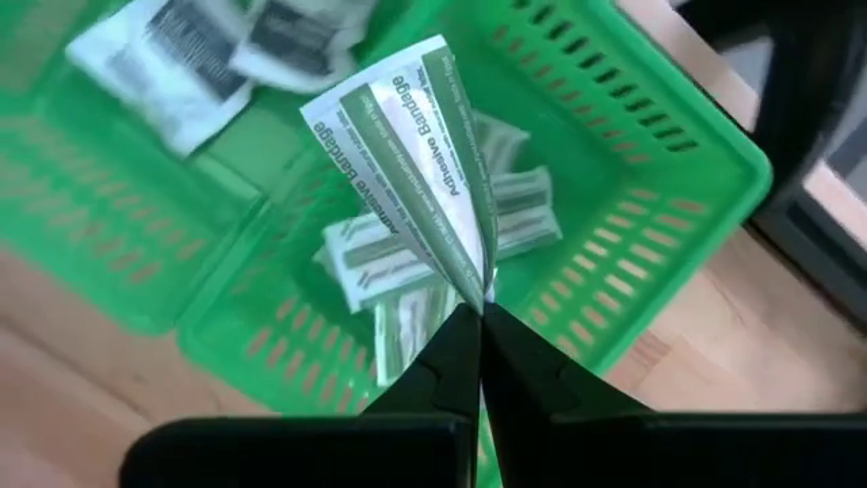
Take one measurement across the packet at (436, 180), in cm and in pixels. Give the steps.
Physical span ≈ 5.4 cm
Edges: (368, 69), (492, 271)
Span in the image = √((492 - 368)² + (271 - 69)²) = 237 px
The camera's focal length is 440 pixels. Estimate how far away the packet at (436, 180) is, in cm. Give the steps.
Distance from the camera = focal length × physical span / span in the image = 440 × 5.4 / 237 = 10.0 cm
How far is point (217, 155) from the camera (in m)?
0.173
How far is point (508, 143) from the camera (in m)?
0.177
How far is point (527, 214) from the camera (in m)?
0.181
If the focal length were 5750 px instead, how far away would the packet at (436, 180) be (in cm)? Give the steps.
Distance from the camera = focal length × physical span / span in the image = 5750 × 5.4 / 237 = 131.0 cm
